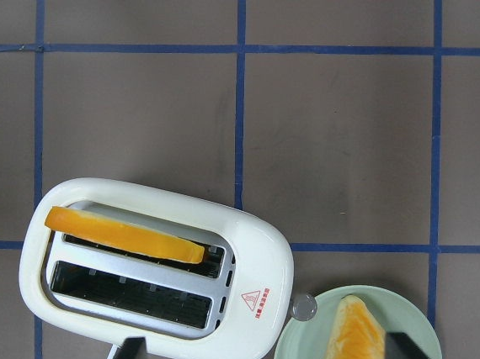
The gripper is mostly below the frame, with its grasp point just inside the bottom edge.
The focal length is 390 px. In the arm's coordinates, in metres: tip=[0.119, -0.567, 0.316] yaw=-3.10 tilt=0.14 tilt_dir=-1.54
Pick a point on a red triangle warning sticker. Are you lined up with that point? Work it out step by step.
Red triangle warning sticker: at (250, 298)
Spot straight below the gripper: (250, 279)
Gap right in the picture ≈ 0.000 m
Gap up in the picture ≈ -0.015 m
Picture right, in the arm's axes = (cos(yaw), sin(yaw)) = (cos(-3.10), sin(-3.10)) = (-0.999, -0.042)
Picture up, in the arm's axes = (-sin(yaw), cos(yaw)) = (0.042, -0.999)
Move = gap right × picture right + gap up × picture up = 0.000 × (-0.999, -0.042) + (-0.015) × (0.042, -0.999) = (-0.001, 0.015) m
New position = tip + move = (0.119, -0.567) + (-0.001, 0.015) = (0.118, -0.552) m
Length of the move = √((-0.001)² + 0.015²) = 0.015 m
Lined up (within 0.02 m)? 0.015 < 0.02, so yes
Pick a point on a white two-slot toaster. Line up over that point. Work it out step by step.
White two-slot toaster: at (214, 311)
Spot straight below the gripper: (250, 279)
Gap right in the picture ≈ -0.029 m
Gap up in the picture ≈ -0.026 m
Picture right, in the arm's axes = (cos(yaw), sin(yaw)) = (cos(-3.10), sin(-3.10)) = (-0.999, -0.042)
Picture up, in the arm's axes = (-sin(yaw), cos(yaw)) = (0.042, -0.999)
Move = gap right × picture right + gap up × picture up = -0.029 × (-0.999, -0.042) + (-0.026) × (0.042, -0.999) = (0.028, 0.027) m
New position = tip + move = (0.119, -0.567) + (0.028, 0.027) = (0.147, -0.540) m
Length of the move = √(0.028² + 0.027²) = 0.039 m
Lined up already (within 0.02 m)? 0.039 ≥ 0.02, so no
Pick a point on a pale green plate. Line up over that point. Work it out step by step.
Pale green plate: at (301, 349)
Spot straight below the gripper: (250, 279)
Gap right in the picture ≈ 0.065 m
Gap up in the picture ≈ -0.115 m
Picture right, in the arm's axes = (cos(yaw), sin(yaw)) = (cos(-3.10), sin(-3.10)) = (-0.999, -0.042)
Picture up, in the arm's axes = (-sin(yaw), cos(yaw)) = (0.042, -0.999)
Move = gap right × picture right + gap up × picture up = 0.065 × (-0.999, -0.042) + (-0.115) × (0.042, -0.999) = (-0.070, 0.112) m
New position = tip + move = (0.119, -0.567) + (-0.070, 0.112) = (0.049, -0.455) m
Length of the move = √((-0.070)² + 0.112²) = 0.132 m
Lined up already (within 0.02 m)? 0.132 ≥ 0.02, so no
